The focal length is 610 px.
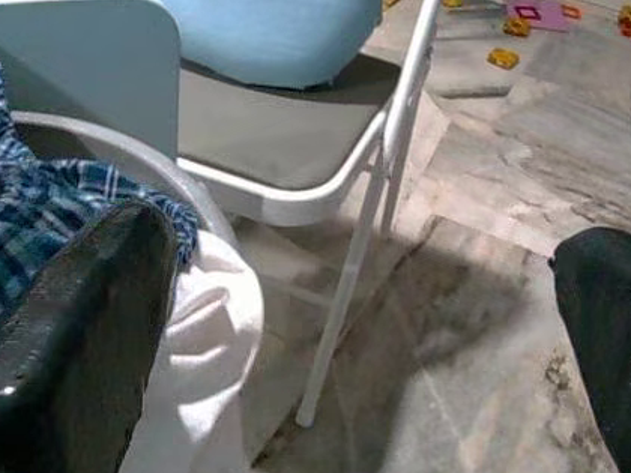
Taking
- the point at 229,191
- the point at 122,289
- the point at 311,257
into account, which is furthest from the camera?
the point at 311,257

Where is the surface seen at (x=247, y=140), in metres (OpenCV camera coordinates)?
(-0.078, -0.110, 0.694)

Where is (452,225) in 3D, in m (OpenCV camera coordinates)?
(0.280, -0.021, 1.237)

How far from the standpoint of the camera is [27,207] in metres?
0.248

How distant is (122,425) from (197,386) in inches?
5.98

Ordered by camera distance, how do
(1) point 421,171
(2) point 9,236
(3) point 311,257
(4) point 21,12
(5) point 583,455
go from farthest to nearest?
1. (1) point 421,171
2. (3) point 311,257
3. (5) point 583,455
4. (4) point 21,12
5. (2) point 9,236

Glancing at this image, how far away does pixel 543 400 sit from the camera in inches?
38.42

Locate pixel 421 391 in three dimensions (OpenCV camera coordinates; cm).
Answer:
(16.8, 24.6, 96.8)

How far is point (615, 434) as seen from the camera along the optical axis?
85 millimetres

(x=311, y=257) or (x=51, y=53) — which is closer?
(x=51, y=53)

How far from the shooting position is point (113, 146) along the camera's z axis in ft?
1.266

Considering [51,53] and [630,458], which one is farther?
[51,53]

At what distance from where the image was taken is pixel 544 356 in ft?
3.400

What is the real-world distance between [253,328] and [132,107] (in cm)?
27.9

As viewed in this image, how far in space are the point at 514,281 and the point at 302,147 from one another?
63.0 centimetres

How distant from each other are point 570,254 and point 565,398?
987mm

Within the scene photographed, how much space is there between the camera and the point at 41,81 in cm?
43.0

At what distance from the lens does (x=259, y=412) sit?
3.000 ft

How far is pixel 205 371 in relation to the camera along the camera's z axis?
23.2 cm

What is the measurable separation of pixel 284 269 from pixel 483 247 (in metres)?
0.401

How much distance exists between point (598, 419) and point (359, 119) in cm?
68.3

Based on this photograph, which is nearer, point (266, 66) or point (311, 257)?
point (266, 66)

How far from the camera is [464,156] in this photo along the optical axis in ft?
4.585
